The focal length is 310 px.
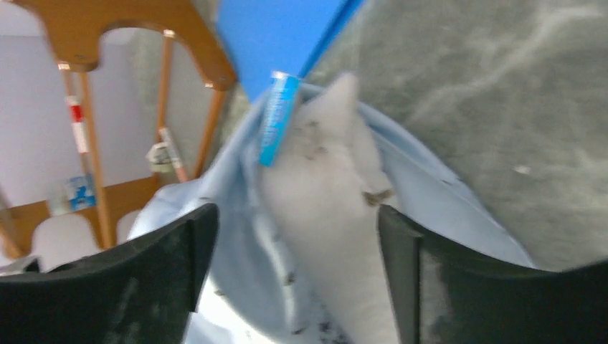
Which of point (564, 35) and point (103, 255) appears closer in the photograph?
point (103, 255)

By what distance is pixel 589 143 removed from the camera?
14.7 centimetres

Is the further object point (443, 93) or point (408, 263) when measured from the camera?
point (443, 93)

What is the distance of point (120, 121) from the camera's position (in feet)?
2.516

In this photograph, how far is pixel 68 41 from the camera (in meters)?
0.307

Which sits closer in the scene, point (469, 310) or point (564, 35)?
point (469, 310)

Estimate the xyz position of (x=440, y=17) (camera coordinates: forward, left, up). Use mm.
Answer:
(184, -78, 91)

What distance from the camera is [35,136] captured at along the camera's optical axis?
68.0 centimetres

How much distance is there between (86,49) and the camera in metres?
0.311

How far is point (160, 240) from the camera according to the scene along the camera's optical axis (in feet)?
0.303

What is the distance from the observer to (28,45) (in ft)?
2.185

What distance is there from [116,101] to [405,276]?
85.7 cm

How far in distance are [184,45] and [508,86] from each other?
35.7 centimetres

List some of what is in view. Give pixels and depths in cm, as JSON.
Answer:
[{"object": "pillow", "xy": [329, 201], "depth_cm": 15.8}, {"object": "blue tag", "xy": [278, 118], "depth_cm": 16.4}]

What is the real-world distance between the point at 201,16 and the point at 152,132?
439 mm

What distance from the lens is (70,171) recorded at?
0.721 meters

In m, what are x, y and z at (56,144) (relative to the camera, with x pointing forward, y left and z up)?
(0.703, 0.580, 0.061)

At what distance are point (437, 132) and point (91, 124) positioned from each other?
1.252 ft
